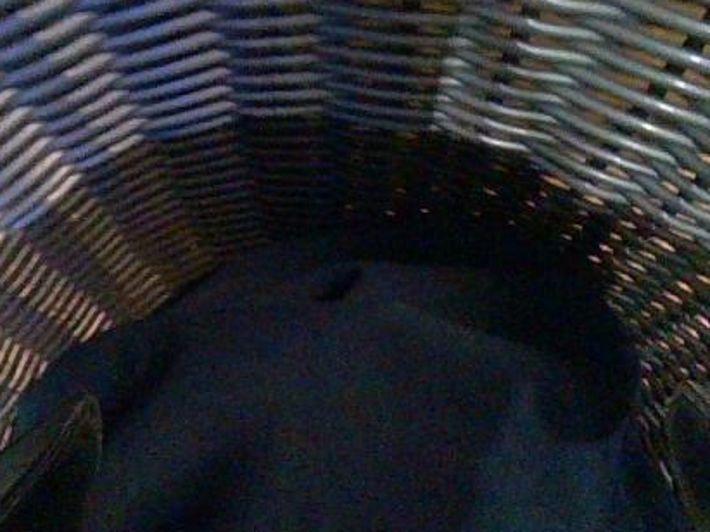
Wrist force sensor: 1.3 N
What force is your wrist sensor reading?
My wrist force sensor is reading 1.3 N.
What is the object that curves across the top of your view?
The side of a woven basket
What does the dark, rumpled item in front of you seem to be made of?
It seems to be made of soft fabric.
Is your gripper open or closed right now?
Open
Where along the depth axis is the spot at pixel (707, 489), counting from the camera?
Around 3.8 in.
